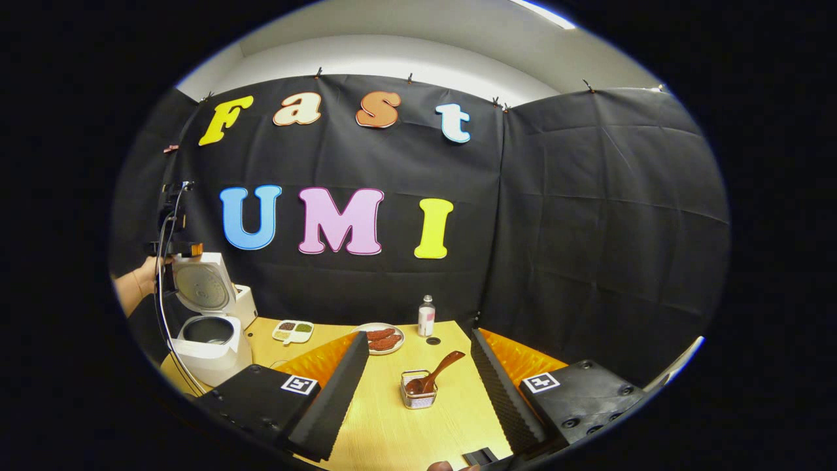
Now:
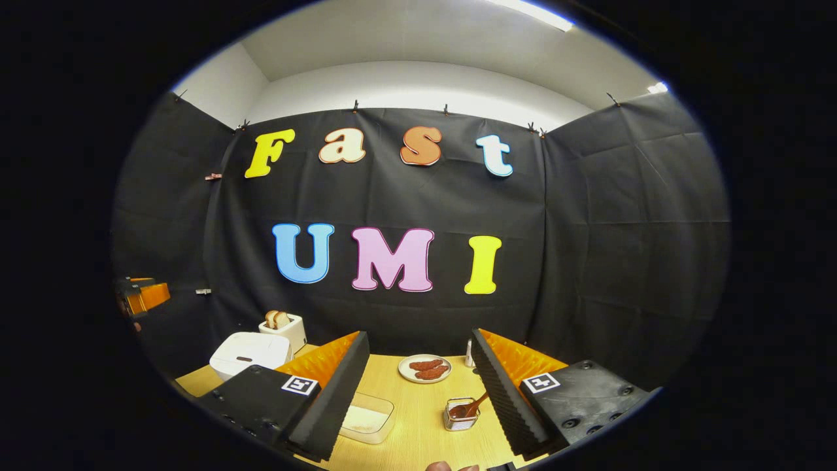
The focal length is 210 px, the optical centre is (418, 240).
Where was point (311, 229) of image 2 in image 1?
[258, 191]
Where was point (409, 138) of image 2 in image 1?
[367, 101]
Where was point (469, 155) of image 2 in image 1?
[427, 120]
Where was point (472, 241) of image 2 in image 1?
[423, 203]
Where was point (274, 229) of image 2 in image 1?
[222, 194]
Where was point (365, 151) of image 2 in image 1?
[321, 113]
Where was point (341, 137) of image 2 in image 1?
[298, 101]
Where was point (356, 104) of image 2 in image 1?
[319, 71]
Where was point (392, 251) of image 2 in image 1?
[340, 212]
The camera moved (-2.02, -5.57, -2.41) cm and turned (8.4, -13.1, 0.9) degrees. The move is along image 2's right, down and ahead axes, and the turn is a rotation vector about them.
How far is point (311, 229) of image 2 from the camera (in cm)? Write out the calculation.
Same point in image 1: (258, 191)
Lens distortion: too large to triangulate
Depth by eye ≈ 88.5 cm
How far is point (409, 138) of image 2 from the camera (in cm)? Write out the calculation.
Same point in image 1: (367, 101)
Lens distortion: too large to triangulate
Depth by eye ≈ 98.8 cm
